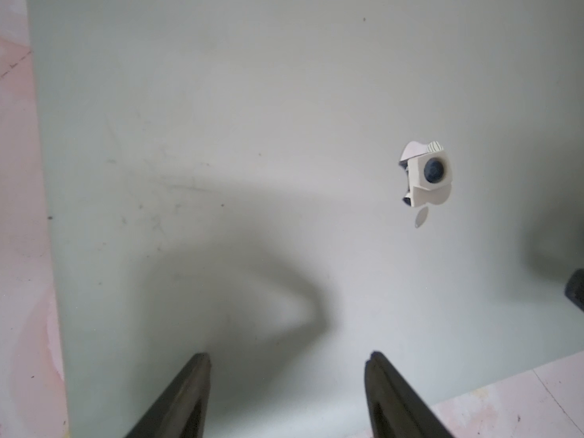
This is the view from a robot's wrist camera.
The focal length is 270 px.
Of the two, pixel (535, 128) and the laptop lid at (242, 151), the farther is pixel (535, 128).
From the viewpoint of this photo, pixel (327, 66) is 11.3 cm away.
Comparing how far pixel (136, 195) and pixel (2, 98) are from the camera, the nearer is pixel (136, 195).
